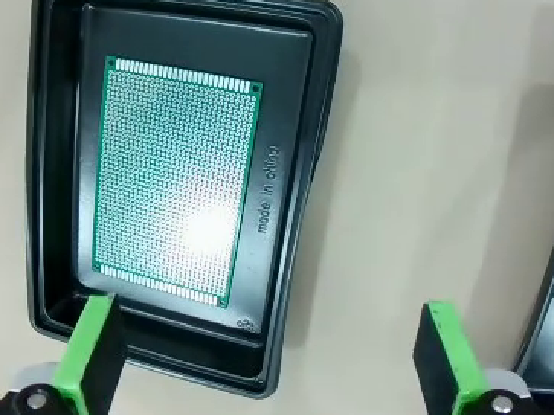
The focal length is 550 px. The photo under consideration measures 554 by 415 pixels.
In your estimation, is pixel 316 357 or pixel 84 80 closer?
pixel 84 80

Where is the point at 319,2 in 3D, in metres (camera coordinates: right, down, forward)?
(0.017, -0.079, 0.199)

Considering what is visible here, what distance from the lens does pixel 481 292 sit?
0.257 m

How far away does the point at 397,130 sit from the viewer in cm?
23.9

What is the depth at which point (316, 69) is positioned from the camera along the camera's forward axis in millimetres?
210

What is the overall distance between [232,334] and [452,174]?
0.141 m

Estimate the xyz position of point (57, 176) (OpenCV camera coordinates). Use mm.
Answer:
(-112, -15, 263)

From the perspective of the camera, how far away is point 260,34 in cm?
23.4

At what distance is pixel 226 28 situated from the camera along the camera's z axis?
237mm

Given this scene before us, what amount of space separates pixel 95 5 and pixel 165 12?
1.47 inches

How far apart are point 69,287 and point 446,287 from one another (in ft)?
0.671

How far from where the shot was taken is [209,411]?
0.315 meters

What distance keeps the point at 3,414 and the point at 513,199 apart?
223mm

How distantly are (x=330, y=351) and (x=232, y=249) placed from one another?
76 millimetres

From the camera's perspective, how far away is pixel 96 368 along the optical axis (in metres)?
0.117

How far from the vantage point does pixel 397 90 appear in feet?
0.765

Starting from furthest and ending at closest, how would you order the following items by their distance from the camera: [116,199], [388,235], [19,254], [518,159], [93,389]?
[19,254]
[116,199]
[388,235]
[518,159]
[93,389]

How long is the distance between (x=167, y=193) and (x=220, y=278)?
0.052m

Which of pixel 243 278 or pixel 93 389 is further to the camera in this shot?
pixel 243 278

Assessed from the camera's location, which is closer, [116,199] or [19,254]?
[116,199]

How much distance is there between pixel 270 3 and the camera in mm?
202

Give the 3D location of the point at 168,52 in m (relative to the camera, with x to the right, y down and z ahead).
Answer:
(-0.051, -0.072, 0.245)

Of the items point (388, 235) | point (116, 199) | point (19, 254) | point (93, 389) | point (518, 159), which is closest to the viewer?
point (93, 389)
